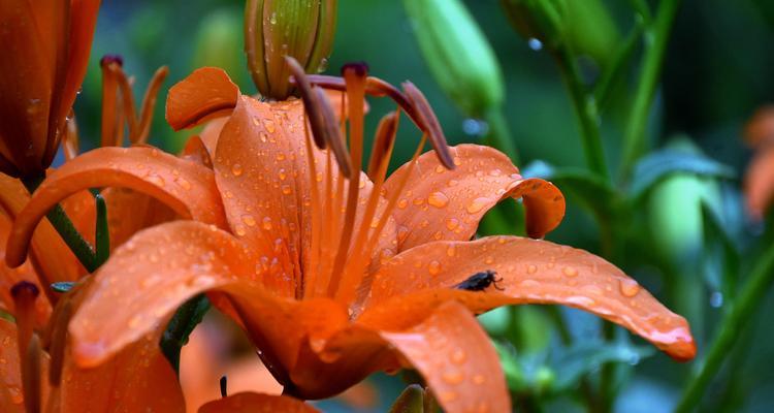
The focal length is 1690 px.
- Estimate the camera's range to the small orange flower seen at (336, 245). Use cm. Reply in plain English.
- That's 30.9 cm.
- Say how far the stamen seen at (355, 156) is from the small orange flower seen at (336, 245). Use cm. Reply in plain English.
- That's roughly 2.1 cm.
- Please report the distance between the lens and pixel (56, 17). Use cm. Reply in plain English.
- Its depth is about 28.6 cm.
